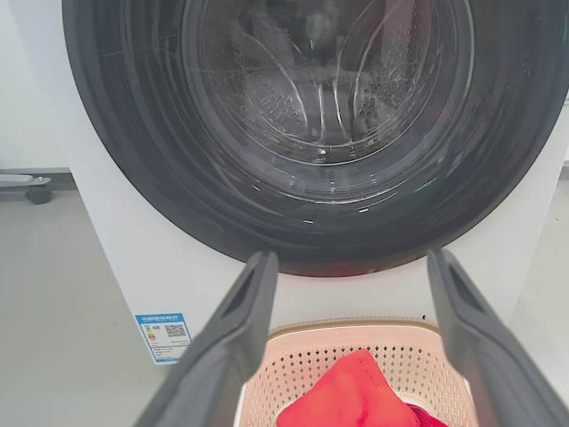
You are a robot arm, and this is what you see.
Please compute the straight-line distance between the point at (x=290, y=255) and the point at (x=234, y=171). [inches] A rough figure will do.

5 inches

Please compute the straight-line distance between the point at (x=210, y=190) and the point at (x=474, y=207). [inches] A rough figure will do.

12 inches

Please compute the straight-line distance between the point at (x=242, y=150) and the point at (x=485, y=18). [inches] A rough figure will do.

11 inches

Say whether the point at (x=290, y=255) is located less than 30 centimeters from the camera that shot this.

No

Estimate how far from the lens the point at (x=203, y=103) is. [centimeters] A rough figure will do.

42 centimeters

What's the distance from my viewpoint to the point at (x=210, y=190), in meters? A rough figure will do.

0.43 meters

